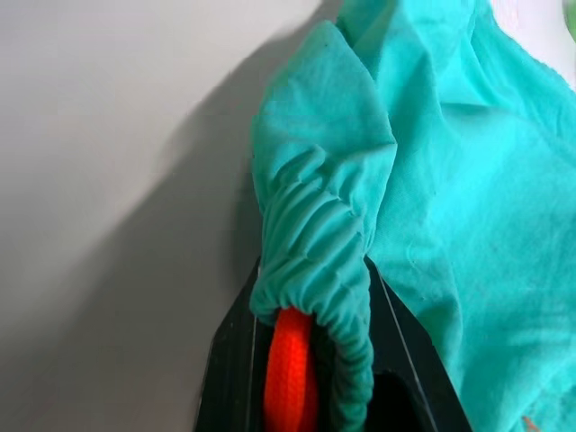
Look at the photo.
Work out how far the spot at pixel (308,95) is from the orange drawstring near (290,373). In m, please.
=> ~0.079 m
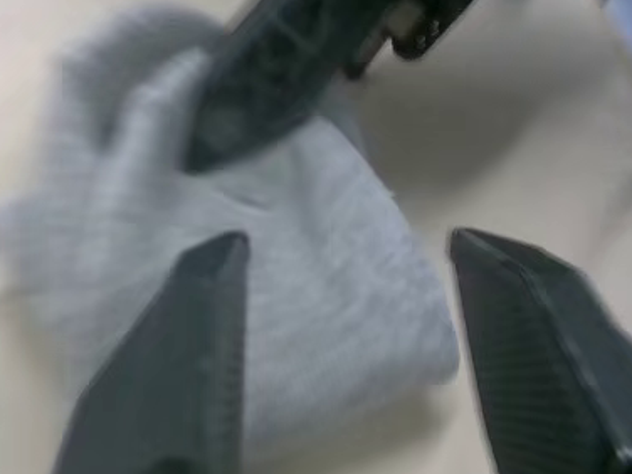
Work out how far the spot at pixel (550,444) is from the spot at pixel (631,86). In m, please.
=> ~0.203 m
